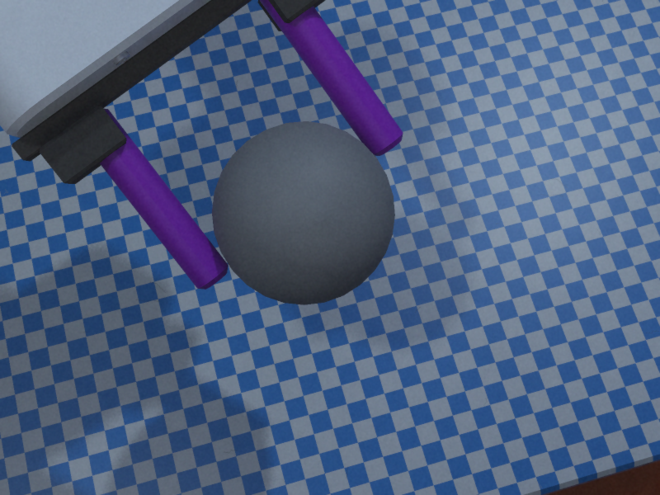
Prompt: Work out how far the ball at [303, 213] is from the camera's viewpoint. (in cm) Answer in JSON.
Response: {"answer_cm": 25.5}

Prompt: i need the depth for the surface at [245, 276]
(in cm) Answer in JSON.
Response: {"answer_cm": 27.2}

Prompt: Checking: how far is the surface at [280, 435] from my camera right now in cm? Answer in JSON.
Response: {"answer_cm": 37.5}

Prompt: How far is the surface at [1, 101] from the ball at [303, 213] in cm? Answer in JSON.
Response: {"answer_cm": 8.6}

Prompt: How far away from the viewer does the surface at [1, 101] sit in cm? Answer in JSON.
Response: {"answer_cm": 24.3}

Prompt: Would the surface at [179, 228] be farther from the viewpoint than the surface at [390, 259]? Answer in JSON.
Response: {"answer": false}

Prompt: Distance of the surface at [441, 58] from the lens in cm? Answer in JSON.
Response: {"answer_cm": 44.0}

